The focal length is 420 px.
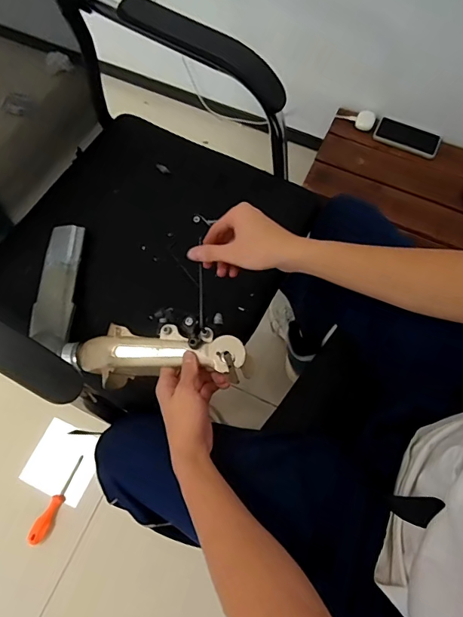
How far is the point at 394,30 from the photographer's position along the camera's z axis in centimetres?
85.3

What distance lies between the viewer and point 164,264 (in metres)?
0.700

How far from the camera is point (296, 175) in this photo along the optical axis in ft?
4.568

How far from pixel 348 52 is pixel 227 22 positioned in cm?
30.1

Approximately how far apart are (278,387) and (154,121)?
102.0 centimetres

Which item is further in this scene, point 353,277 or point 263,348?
point 263,348

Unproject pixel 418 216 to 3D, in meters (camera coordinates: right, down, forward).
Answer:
(0.468, -0.229, 1.056)

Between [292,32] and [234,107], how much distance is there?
363mm

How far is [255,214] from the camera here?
505mm

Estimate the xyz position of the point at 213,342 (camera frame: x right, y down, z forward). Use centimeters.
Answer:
(-2.4, 4.3, 53.9)

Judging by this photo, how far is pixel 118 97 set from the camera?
1486mm

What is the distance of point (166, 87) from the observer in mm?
1401

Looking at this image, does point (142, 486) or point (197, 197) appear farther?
point (197, 197)

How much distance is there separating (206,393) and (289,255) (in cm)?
20.7

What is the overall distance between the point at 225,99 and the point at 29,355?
115.1 centimetres

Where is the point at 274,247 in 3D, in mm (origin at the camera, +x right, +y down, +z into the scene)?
(50, -70, 488)

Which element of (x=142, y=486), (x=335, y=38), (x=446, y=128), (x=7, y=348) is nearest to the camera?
(x=7, y=348)

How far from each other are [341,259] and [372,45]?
72.1 cm

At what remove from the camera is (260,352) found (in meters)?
1.391

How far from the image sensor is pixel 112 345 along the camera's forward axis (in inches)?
22.02

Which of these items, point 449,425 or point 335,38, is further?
point 335,38

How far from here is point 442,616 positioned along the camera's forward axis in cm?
28.1

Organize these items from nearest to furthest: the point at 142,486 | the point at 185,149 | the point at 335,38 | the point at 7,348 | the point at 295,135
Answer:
the point at 7,348, the point at 142,486, the point at 185,149, the point at 335,38, the point at 295,135
